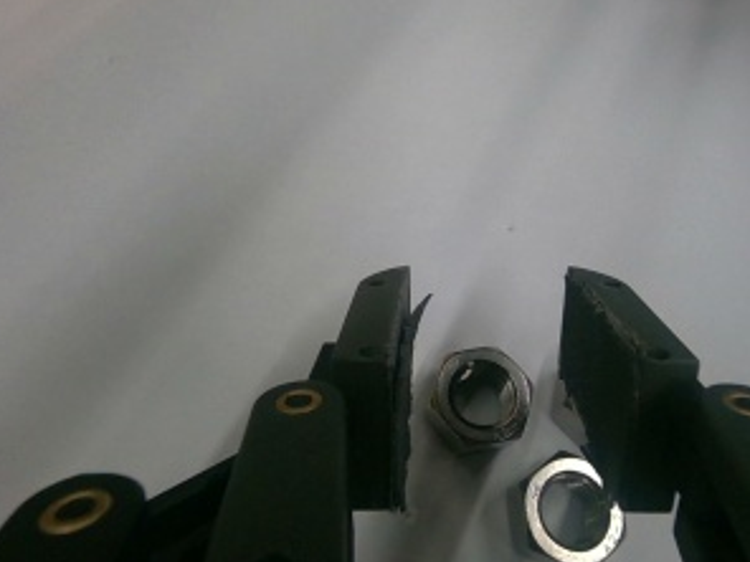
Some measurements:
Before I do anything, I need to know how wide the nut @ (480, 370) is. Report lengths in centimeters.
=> 2.1 cm
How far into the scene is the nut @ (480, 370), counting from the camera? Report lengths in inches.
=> 4.8 in
